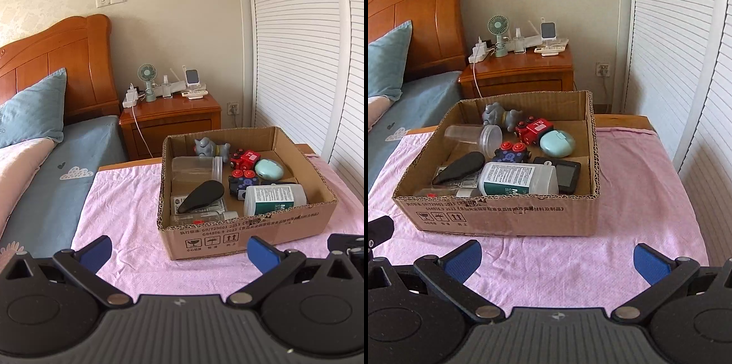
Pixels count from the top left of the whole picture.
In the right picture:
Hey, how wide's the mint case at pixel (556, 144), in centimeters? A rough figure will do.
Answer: 5
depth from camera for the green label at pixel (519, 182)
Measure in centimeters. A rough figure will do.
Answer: 25
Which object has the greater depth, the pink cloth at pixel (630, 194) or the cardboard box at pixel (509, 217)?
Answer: pink cloth
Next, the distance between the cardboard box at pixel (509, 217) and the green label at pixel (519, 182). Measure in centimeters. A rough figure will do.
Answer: 4
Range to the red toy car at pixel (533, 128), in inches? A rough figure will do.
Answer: 15
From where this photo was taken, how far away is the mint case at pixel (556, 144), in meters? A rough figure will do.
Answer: 0.35
